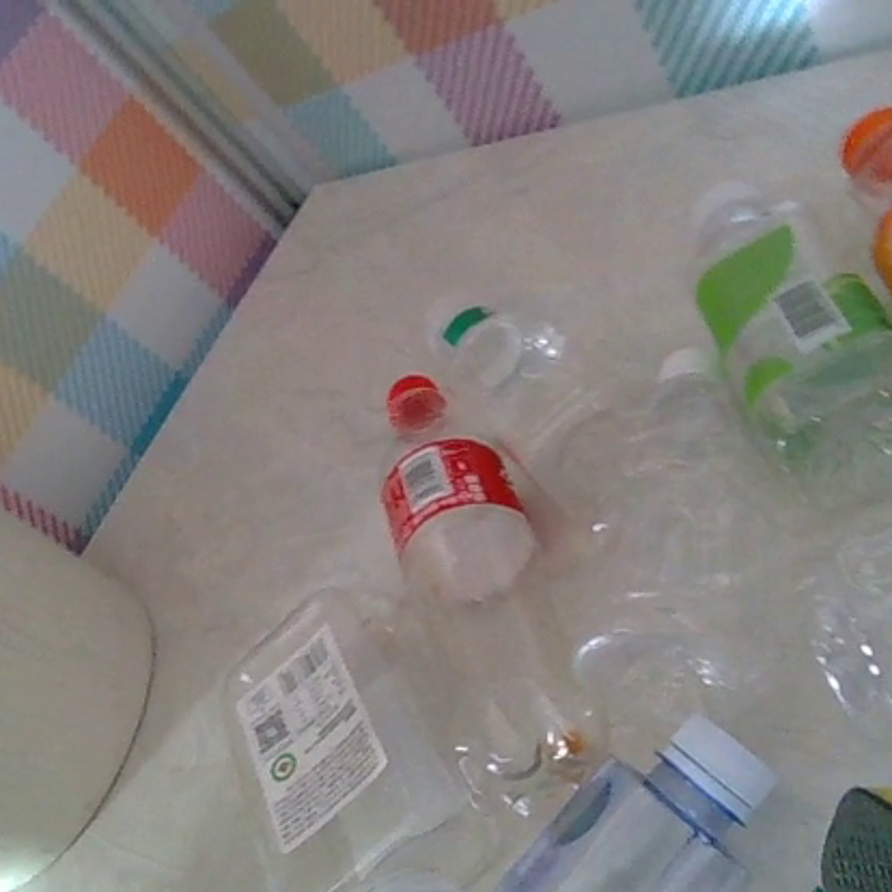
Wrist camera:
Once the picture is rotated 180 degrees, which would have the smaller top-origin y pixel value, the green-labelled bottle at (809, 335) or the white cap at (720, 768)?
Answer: The white cap
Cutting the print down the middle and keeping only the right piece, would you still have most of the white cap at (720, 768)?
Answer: Yes
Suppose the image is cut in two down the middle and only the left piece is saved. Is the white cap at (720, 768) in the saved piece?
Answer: No
